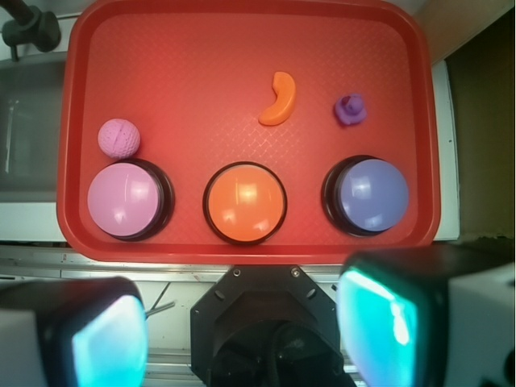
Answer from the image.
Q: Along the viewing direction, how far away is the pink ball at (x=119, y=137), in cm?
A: The pink ball at (x=119, y=137) sits 24.9cm from the camera.
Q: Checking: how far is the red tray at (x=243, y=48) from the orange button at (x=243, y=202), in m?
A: Between the red tray at (x=243, y=48) and the orange button at (x=243, y=202), the distance is 0.178m.
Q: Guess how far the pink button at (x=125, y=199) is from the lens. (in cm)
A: The pink button at (x=125, y=199) lies at roughly 24.7cm from the camera.
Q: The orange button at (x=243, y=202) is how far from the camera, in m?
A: Seen from the camera, the orange button at (x=243, y=202) lies at a depth of 0.250m.
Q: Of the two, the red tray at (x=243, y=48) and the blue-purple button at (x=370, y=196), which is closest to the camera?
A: Between the blue-purple button at (x=370, y=196) and the red tray at (x=243, y=48), the nearer to the camera turns out to be the blue-purple button.
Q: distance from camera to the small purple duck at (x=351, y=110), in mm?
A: The small purple duck at (x=351, y=110) sits 272mm from the camera.
